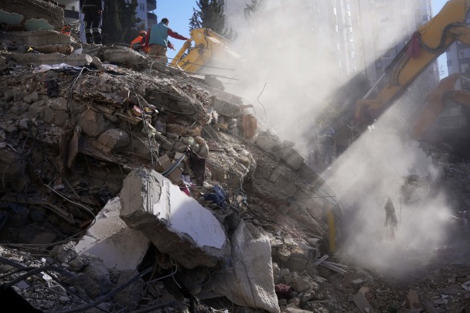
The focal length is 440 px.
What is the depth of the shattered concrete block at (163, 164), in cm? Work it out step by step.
Edges: (154, 168), (171, 158)
Real size ≈ 22.2 cm
Size in the image = √((171 - 154)² + (168 - 158)²) = 20 px
Distance = focal length × real size / size in the image = 440 × 22.2 / 20 = 488.4 cm
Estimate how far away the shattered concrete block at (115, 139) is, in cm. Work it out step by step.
Edges: (97, 140), (130, 140)
Real size ≈ 40.2 cm
Size in the image = 130 - 97 = 33 px
Distance = focal length × real size / size in the image = 440 × 40.2 / 33 = 536.0 cm
